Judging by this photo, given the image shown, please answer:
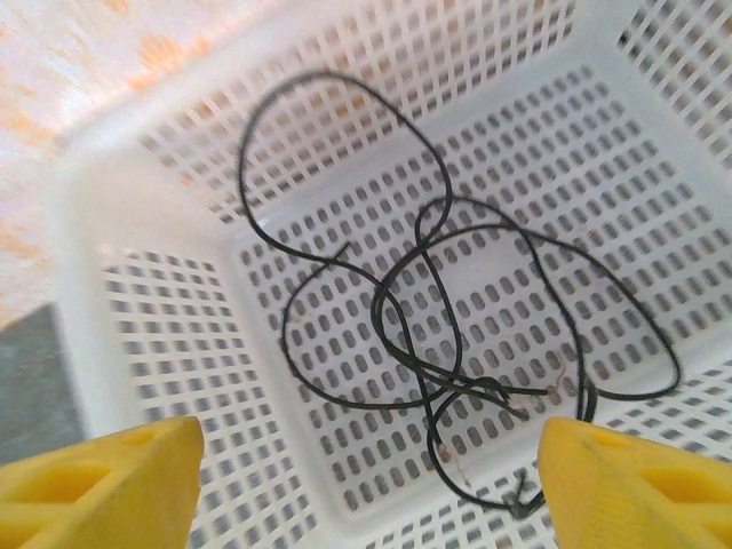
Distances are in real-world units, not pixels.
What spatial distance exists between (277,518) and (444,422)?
9.7cm

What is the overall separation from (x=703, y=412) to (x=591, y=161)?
146mm

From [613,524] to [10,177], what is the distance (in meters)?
0.275

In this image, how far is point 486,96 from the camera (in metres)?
0.282

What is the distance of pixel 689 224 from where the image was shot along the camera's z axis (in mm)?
246

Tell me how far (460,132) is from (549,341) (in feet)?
0.452

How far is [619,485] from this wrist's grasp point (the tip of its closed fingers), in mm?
46

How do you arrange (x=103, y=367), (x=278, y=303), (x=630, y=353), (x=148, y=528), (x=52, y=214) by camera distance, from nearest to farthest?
(x=148, y=528), (x=103, y=367), (x=52, y=214), (x=630, y=353), (x=278, y=303)

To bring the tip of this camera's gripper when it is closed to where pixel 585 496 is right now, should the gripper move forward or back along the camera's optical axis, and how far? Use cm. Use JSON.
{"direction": "back", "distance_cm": 1.9}

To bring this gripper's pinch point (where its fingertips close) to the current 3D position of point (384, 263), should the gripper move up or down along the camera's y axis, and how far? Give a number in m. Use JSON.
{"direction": "up", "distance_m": 0.039}

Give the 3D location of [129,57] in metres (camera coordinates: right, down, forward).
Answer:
(-0.106, -0.094, 0.194)

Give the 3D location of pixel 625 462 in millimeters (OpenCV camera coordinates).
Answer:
(40, 30, 70)

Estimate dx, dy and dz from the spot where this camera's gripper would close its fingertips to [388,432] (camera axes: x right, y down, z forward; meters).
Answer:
(0.009, 0.054, 0.153)

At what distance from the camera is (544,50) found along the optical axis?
277mm

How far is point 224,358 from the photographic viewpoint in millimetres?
241

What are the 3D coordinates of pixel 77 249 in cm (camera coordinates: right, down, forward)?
(-13.1, -0.9, 19.8)

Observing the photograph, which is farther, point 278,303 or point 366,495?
point 278,303

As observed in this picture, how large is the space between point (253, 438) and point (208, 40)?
192mm

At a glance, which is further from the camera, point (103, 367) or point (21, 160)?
point (21, 160)

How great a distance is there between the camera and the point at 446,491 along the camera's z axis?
0.759 feet

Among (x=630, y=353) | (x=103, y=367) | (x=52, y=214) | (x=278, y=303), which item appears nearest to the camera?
(x=103, y=367)

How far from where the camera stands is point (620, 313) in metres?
0.241

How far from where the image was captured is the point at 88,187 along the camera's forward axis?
8.26 inches

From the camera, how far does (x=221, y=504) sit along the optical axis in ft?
0.613

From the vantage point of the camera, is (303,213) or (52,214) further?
(303,213)

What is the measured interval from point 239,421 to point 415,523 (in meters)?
0.101

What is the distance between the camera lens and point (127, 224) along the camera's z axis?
0.734 ft
